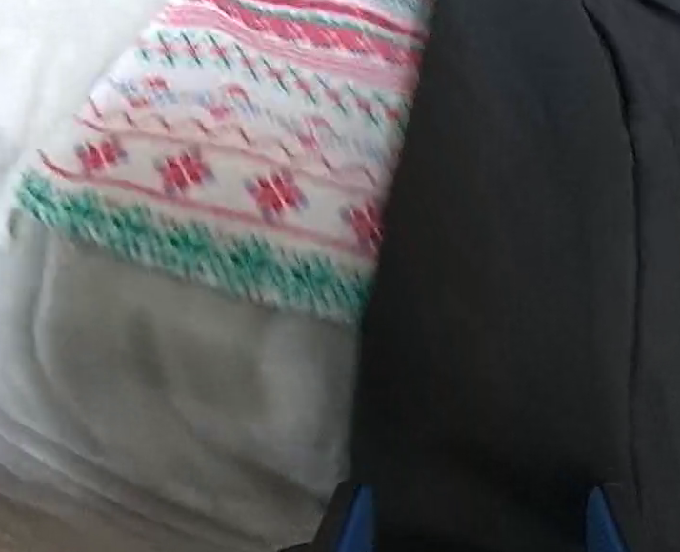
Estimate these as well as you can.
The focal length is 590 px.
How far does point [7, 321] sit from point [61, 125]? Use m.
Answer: 0.065 m.
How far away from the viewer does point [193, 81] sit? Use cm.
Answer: 18.8 cm.
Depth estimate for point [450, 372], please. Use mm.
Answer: 138 mm.
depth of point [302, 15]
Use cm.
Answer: 22.4 cm.
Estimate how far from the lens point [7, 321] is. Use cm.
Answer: 14.3 cm.
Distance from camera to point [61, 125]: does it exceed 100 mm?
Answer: Yep.
